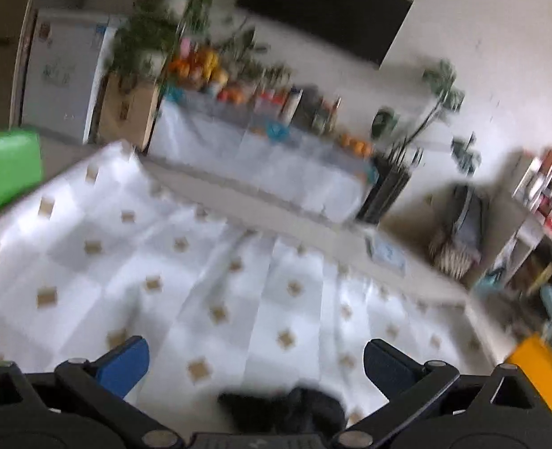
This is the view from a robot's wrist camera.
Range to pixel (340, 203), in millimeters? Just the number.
1875
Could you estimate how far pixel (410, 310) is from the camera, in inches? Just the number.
43.2
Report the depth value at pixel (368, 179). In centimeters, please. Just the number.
179.5
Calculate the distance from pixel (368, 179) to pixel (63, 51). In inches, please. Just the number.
71.8
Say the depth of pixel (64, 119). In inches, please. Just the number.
60.0
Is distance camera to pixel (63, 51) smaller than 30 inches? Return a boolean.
false
